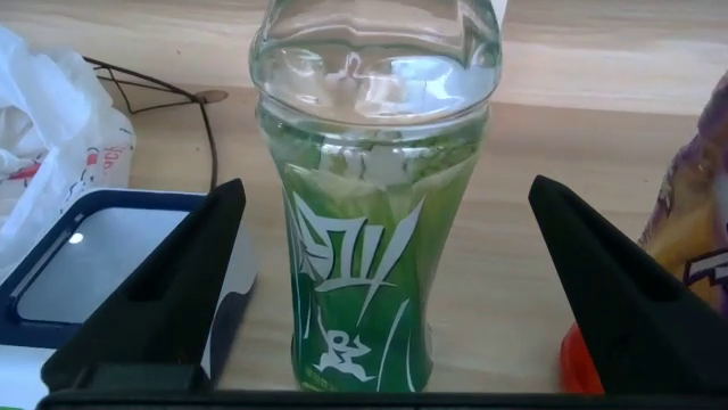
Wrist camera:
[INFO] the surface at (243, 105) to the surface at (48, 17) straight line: 30.7 centimeters
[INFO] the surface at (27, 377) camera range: 14.3 centimeters
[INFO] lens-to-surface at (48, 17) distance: 50.9 centimeters
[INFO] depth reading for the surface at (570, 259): 10.1 centimeters
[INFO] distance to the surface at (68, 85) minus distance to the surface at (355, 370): 16.6 centimeters
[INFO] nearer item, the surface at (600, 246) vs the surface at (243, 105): the surface at (600, 246)
